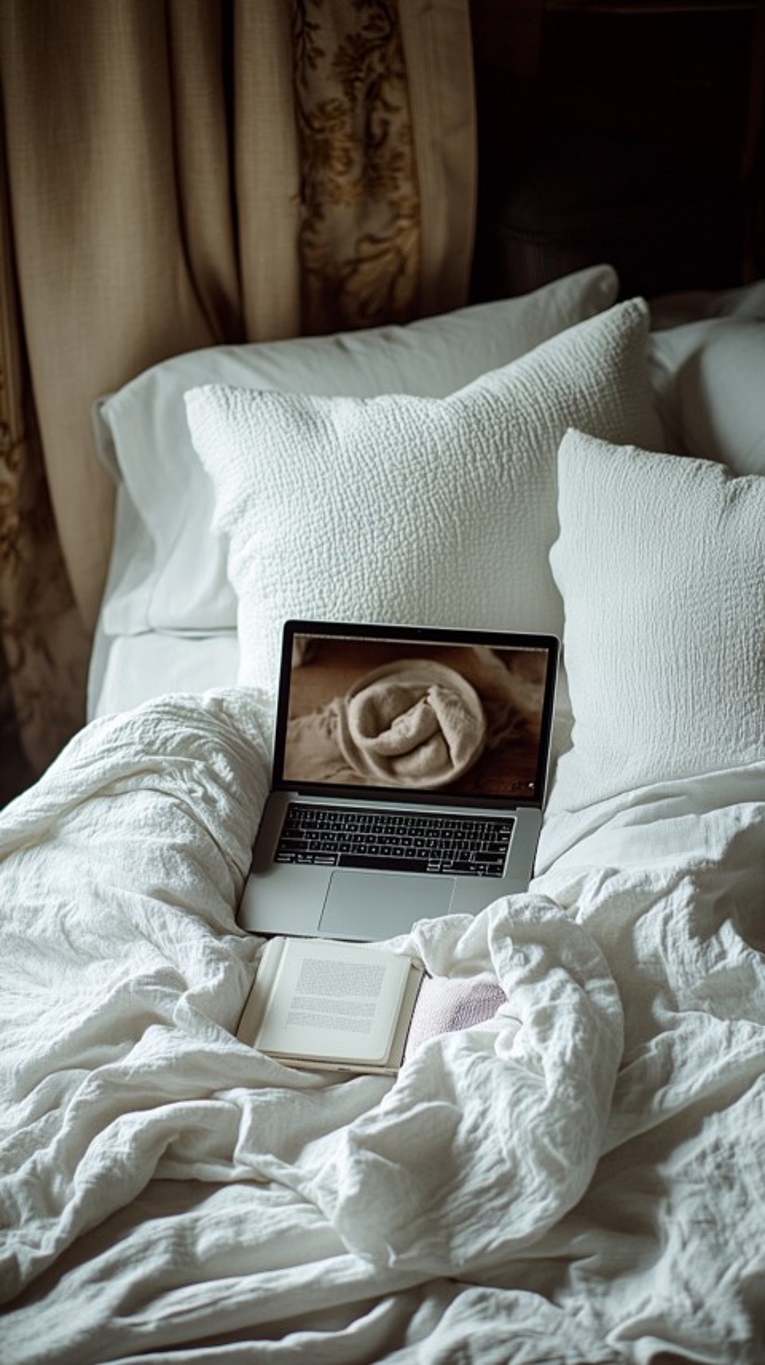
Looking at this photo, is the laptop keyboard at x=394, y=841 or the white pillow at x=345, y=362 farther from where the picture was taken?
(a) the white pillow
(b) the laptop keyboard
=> (a)
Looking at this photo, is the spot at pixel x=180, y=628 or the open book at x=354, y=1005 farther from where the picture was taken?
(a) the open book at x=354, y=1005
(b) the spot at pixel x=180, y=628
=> (b)
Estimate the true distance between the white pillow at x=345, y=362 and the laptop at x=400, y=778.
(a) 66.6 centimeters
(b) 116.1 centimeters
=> (a)
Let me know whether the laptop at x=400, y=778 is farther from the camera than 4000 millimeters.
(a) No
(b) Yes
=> (a)
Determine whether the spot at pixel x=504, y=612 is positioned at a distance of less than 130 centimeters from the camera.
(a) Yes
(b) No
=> (b)
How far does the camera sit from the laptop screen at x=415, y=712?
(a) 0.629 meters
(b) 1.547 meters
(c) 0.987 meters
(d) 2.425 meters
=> (d)
